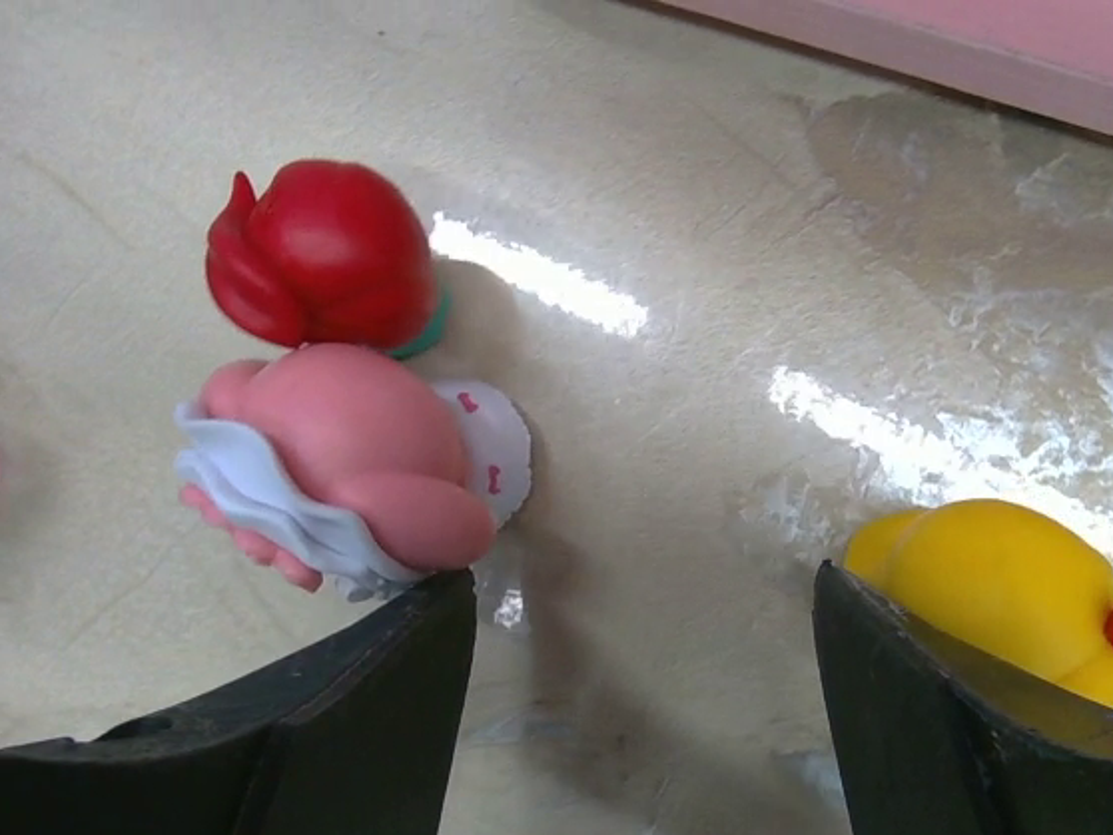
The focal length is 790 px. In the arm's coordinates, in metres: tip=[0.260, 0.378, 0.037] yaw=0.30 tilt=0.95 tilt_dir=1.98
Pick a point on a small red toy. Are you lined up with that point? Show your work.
Small red toy: pixel (320, 260)
Spot straight below the gripper: (656, 578)
Error right in the picture: about -0.050 m
Error up in the picture: about 0.055 m
Picture right, in the arm's axes = (cos(yaw), sin(yaw)) = (cos(0.30), sin(0.30)) = (0.955, 0.296)
Picture up, in the arm's axes = (-sin(yaw), cos(yaw)) = (-0.296, 0.955)
Move = error right * picture right + error up * picture up = -0.050 * (0.955, 0.296) + 0.055 * (-0.296, 0.955) = (-0.064, 0.038) m
Goal = tip + move = (0.260, 0.378) + (-0.064, 0.038) = (0.196, 0.416) m
Distance to move = sqrt((-0.064)^2 + 0.038^2) = 0.074 m
Lined up (within 0.02 m)? 0.074 >= 0.02, so no
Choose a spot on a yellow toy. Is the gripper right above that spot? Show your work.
Yellow toy: pixel (994, 572)
Spot straight below the gripper: (656, 578)
Error right in the picture: about 0.057 m
Error up in the picture: about 0.003 m
Picture right, in the arm's axes = (cos(yaw), sin(yaw)) = (cos(0.30), sin(0.30)) = (0.955, 0.296)
Picture up, in the arm's axes = (-sin(yaw), cos(yaw)) = (-0.296, 0.955)
Move = error right * picture right + error up * picture up = 0.057 * (0.955, 0.296) + 0.003 * (-0.296, 0.955) = (0.054, 0.020) m
Goal = tip + move = (0.260, 0.378) + (0.054, 0.020) = (0.314, 0.398) m
Distance to move = sqrt(0.054^2 + 0.020^2) = 0.058 m
Lined up (within 0.02 m)? 0.058 >= 0.02, so no
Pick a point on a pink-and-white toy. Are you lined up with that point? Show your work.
Pink-and-white toy: pixel (360, 473)
Spot straight below the gripper: (656, 578)
Error right in the picture: about -0.039 m
Error up in the picture: about 0.018 m
Picture right, in the arm's axes = (cos(yaw), sin(yaw)) = (cos(0.30), sin(0.30)) = (0.955, 0.296)
Picture up, in the arm's axes = (-sin(yaw), cos(yaw)) = (-0.296, 0.955)
Move = error right * picture right + error up * picture up = -0.039 * (0.955, 0.296) + 0.018 * (-0.296, 0.955) = (-0.043, 0.006) m
Goal = tip + move = (0.260, 0.378) + (-0.043, 0.006) = (0.217, 0.384) m
Distance to move = sqrt((-0.043)^2 + 0.006^2) = 0.043 m
Lined up (within 0.02 m)? 0.043 >= 0.02, so no
